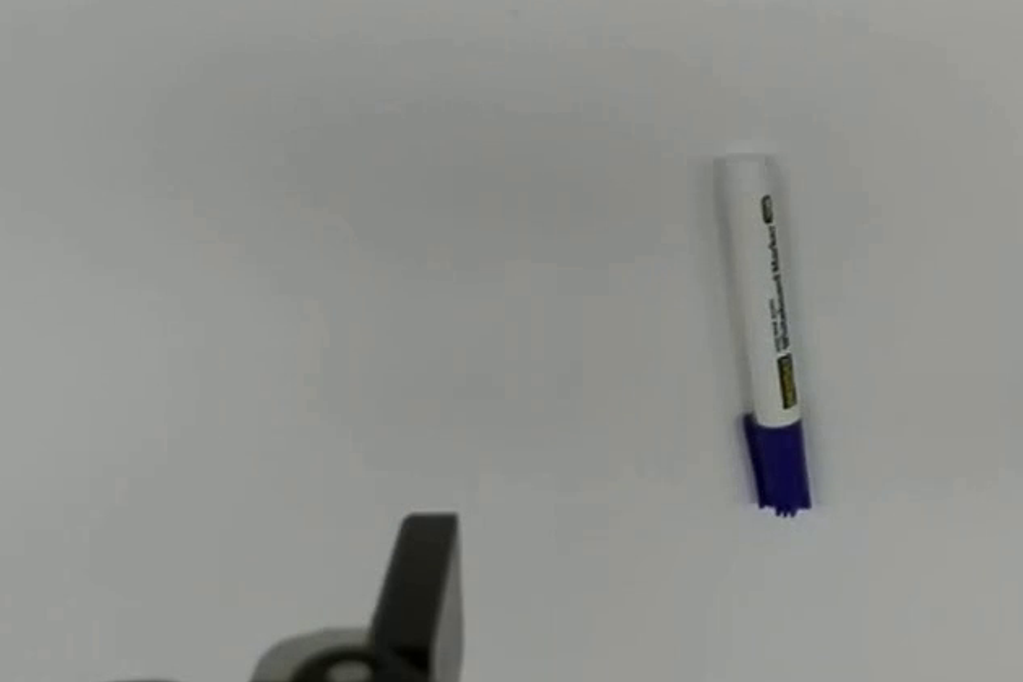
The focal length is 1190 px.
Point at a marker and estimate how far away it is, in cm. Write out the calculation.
Pixel: (767, 330)
Opposite edges: (745, 154), (783, 513)
Size in the image = sqrt((783 - 745)^2 + (513 - 154)^2) = 361 px
True size ≈ 13.2 cm
Depth = focal length * true size / size in the image = 1190 * 13.2 / 361 = 43.5 cm
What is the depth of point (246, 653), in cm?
49.0
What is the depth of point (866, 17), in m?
0.38
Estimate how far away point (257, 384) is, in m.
0.44
